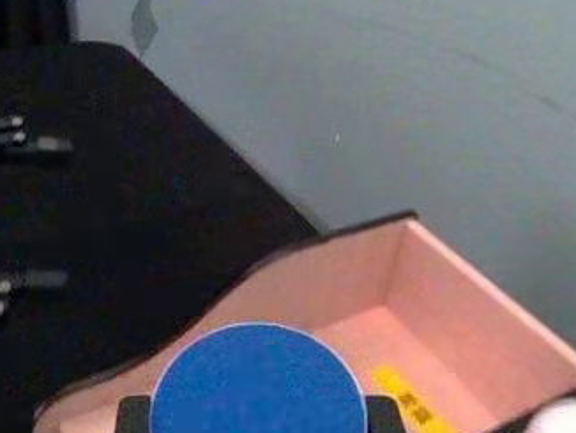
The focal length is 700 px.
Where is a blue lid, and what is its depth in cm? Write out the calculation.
Position in the image: (258, 414)
Edge pixels: (151, 423), (364, 423)
Size in pixels = 364 - 151 = 213 px
Physical size ≈ 4.5 cm
Distance from the camera = focal length · physical size / size in pixels = 700 · 4.5 / 213 = 14.8 cm
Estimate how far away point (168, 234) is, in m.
0.535
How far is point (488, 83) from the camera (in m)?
0.382
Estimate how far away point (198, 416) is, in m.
0.149
